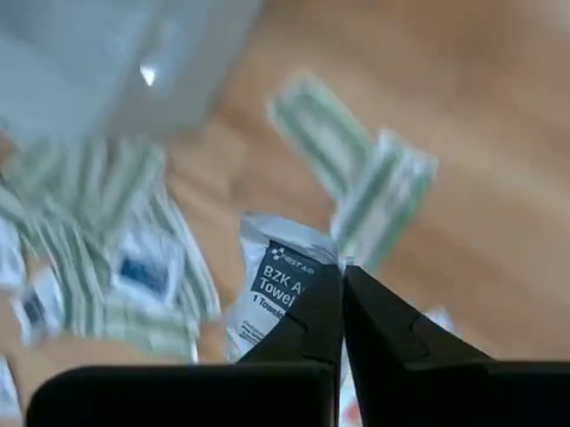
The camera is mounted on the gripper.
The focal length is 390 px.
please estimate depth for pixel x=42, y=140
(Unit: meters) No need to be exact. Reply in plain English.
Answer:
The distance between the lens and pixel x=42, y=140 is 0.28 meters.
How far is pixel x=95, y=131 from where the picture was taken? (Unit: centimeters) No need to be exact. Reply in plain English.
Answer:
From the lens, pixel x=95, y=131 is about 26 centimeters away.
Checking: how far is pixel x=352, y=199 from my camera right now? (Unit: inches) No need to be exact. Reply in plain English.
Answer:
From the lens, pixel x=352, y=199 is about 8 inches away.
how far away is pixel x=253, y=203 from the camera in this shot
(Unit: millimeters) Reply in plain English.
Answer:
The distance from the camera to pixel x=253, y=203 is 230 millimeters.
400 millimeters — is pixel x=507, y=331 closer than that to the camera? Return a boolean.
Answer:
True
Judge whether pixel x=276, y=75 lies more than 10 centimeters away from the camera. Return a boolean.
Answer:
True
